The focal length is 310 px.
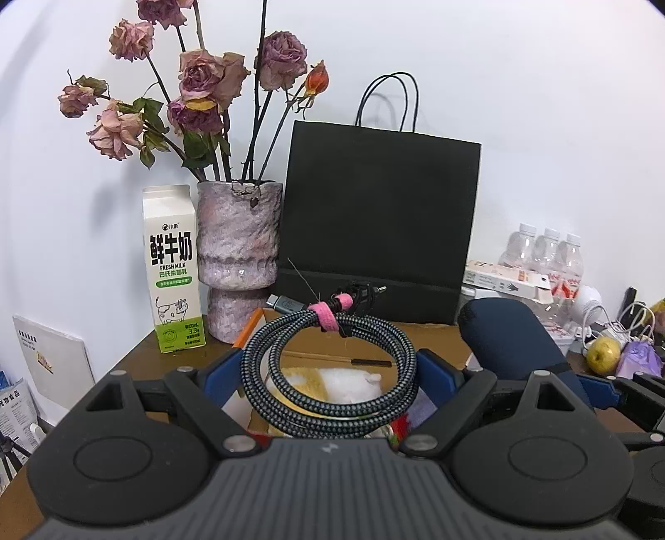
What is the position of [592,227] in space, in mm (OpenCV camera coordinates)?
(542, -103, 468)

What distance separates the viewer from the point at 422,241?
0.39 metres

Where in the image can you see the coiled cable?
(328, 374)

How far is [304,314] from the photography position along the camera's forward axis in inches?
6.76

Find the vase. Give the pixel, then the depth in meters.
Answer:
[237,258], 0.390 meters

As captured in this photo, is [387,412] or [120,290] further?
[120,290]

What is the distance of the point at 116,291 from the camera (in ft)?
1.83

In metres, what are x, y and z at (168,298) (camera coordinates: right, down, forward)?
(-0.219, 0.028, 0.377)

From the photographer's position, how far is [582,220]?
467 mm

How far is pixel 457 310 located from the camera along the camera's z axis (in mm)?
413

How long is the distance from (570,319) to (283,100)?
67.7 cm

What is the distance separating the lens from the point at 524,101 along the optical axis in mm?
413

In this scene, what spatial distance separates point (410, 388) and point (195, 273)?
350mm

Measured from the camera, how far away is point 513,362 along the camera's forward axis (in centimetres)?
14.0

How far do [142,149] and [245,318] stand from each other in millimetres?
274

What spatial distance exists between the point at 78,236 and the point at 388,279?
0.67 metres

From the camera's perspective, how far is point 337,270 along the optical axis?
1.336ft

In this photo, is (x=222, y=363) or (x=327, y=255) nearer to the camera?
(x=222, y=363)

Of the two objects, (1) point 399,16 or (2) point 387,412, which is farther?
(1) point 399,16
